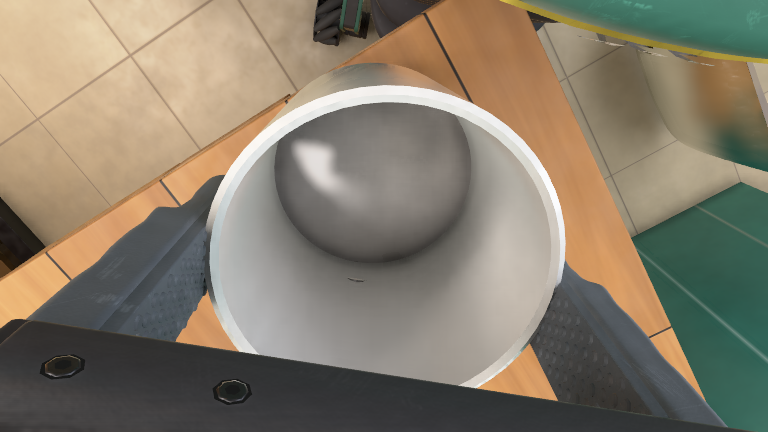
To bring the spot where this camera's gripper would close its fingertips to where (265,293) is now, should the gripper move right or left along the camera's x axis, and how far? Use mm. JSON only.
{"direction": "left", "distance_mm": 38}

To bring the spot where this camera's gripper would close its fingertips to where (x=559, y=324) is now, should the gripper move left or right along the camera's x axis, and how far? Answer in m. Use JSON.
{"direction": "right", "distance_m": 0.050}

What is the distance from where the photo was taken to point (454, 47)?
16.13 inches

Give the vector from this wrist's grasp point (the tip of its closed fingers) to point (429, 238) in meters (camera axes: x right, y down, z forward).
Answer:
(0.023, 0.004, 0.058)

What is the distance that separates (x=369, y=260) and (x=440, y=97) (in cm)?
13.1

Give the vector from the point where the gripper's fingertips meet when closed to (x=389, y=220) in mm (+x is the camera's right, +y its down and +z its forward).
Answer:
(4, -5, 54)

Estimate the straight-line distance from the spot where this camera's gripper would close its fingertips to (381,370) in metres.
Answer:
0.047

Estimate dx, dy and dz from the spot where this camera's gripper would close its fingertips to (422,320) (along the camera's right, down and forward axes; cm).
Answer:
(1.6, 3.3, 1.1)

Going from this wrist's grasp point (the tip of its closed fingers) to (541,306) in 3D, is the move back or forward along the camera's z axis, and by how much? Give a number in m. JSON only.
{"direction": "back", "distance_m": 0.036}

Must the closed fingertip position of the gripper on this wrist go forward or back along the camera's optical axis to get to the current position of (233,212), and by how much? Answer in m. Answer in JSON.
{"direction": "back", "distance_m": 0.037}

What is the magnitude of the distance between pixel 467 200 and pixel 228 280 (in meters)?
0.122

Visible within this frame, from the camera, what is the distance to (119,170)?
1356 millimetres

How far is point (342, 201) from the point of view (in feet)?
0.769

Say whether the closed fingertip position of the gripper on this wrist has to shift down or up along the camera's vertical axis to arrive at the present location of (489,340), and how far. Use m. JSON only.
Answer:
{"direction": "down", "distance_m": 0.033}

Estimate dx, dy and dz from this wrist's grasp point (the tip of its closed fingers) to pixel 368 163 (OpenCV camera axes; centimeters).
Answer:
(-0.5, -3.0, 4.3)

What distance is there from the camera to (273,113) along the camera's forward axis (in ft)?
1.392

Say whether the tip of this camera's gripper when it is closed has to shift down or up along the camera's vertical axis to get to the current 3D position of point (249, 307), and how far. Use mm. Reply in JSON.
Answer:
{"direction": "down", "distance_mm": 21}

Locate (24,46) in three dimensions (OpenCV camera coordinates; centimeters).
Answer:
(-86.7, -40.9, 124.3)

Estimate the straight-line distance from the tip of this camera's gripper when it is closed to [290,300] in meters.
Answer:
0.040

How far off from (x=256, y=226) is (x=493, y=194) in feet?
0.296
